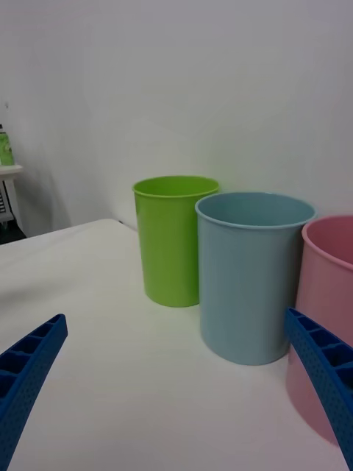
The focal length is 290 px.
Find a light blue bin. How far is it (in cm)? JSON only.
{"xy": [249, 260], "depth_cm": 35.2}
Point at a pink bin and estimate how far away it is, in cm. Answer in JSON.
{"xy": [325, 288], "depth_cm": 27.3}
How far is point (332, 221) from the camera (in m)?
0.354
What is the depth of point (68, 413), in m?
0.361
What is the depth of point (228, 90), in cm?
50.2
